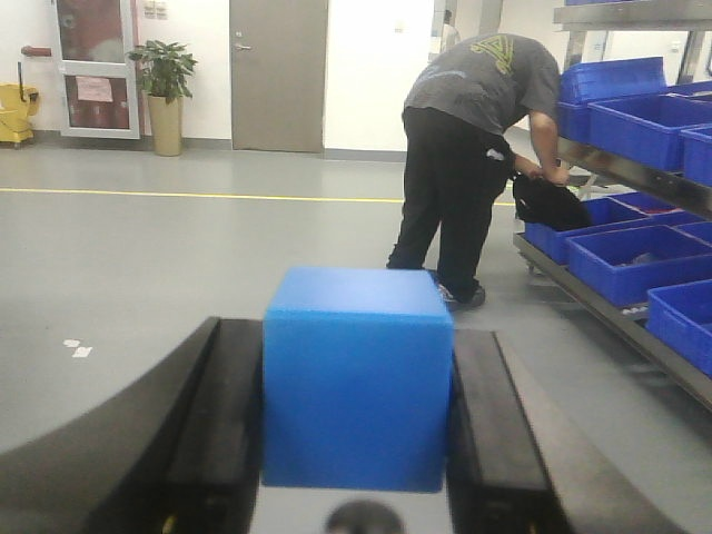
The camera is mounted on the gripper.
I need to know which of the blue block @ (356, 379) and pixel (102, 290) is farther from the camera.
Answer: pixel (102, 290)
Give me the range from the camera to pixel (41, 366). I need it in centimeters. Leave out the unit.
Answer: 180
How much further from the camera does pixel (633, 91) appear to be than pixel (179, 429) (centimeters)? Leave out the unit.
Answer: 209
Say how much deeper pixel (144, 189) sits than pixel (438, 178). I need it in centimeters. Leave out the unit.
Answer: 162
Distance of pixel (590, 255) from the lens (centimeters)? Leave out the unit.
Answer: 208
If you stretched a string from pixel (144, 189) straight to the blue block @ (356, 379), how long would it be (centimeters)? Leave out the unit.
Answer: 384
